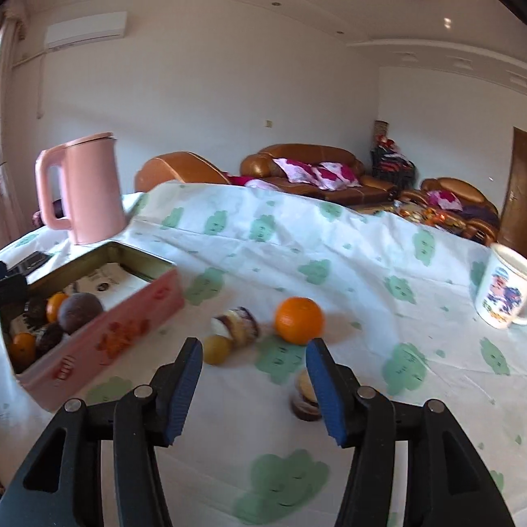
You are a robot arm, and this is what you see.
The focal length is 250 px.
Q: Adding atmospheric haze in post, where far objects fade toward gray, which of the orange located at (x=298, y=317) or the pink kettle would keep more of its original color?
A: the orange
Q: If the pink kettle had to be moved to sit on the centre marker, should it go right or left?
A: right
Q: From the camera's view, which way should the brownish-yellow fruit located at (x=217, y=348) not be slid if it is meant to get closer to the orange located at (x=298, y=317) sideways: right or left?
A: left
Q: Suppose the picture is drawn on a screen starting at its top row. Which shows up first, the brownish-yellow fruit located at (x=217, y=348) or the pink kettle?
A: the pink kettle
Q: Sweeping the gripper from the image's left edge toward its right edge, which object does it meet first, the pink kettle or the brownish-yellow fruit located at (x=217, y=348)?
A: the pink kettle
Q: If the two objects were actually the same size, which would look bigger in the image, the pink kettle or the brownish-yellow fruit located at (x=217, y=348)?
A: the brownish-yellow fruit
